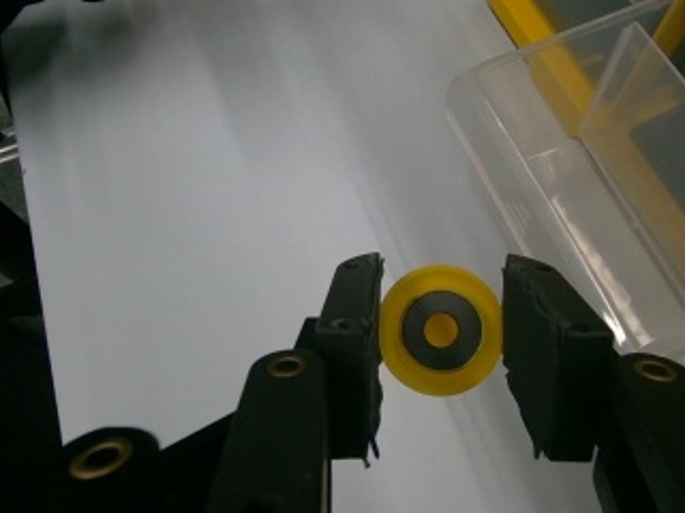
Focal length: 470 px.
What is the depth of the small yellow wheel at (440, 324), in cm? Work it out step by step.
Physical size ≈ 2.4 cm
Endpoints: (440, 266), (440, 394)
Apparent size = 394 − 266 = 128 px
Depth = focal length × physical size ÷ apparent size = 470 × 2.4 ÷ 128 = 8.8 cm
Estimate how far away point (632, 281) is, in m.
0.24
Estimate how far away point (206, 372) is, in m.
0.24
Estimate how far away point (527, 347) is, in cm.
8.0
